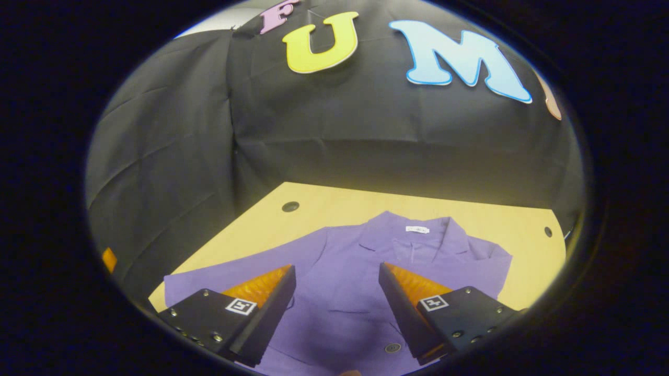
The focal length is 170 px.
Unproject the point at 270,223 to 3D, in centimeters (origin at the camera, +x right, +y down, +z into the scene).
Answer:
(-17.6, 9.7, 42.5)

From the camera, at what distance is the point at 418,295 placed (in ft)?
0.264

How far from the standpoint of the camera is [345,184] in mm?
559

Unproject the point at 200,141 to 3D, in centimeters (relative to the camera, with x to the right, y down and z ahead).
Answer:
(-65.5, -28.1, 58.1)

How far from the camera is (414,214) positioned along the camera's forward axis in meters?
0.381

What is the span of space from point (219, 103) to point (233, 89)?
0.347ft

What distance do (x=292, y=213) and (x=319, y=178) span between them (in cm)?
19.9

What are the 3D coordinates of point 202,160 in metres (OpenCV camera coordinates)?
(-0.661, -0.181, 0.623)

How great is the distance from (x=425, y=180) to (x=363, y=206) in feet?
0.639

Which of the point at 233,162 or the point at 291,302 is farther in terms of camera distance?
the point at 233,162

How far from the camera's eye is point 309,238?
0.352 metres

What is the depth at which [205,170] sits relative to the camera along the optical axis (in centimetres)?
65.5

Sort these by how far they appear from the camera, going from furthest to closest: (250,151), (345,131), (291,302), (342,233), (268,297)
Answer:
(250,151) → (345,131) → (342,233) → (291,302) → (268,297)

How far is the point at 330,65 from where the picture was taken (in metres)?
0.363

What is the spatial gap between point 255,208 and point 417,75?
64.9cm

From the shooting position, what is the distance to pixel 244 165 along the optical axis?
0.792 metres

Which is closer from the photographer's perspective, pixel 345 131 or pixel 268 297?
pixel 268 297

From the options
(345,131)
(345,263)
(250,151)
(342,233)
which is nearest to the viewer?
(345,263)

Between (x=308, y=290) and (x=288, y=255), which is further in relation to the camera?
(x=288, y=255)

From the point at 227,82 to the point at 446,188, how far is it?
1.088 m

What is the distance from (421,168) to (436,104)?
203mm

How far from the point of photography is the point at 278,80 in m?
0.458

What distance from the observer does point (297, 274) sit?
0.268m
